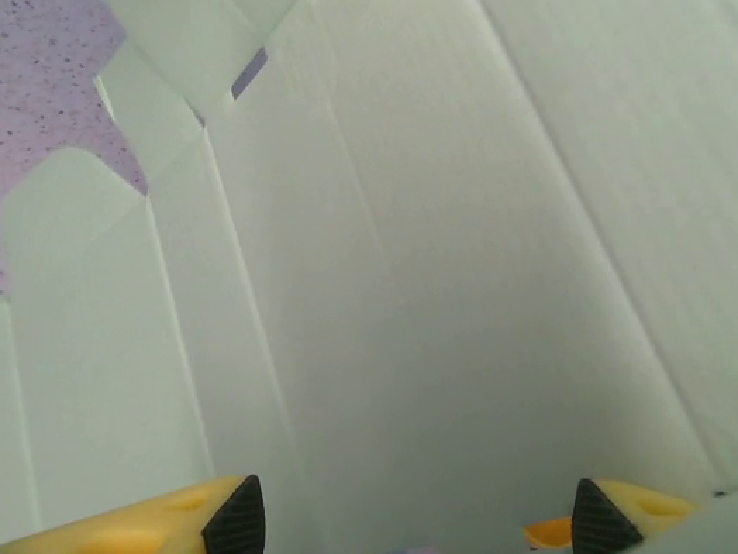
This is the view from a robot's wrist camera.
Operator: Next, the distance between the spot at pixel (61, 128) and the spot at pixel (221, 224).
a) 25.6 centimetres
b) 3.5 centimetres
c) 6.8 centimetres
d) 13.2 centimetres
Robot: a) 25.6 centimetres
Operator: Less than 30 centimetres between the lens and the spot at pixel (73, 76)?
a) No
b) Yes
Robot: a) No
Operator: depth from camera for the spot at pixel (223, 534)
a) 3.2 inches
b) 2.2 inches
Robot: a) 3.2 inches
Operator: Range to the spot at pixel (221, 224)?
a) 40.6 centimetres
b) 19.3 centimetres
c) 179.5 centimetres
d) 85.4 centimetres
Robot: b) 19.3 centimetres
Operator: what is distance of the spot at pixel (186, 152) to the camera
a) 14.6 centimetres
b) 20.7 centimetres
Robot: b) 20.7 centimetres
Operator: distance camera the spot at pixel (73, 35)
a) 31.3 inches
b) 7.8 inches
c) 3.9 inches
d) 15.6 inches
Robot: d) 15.6 inches
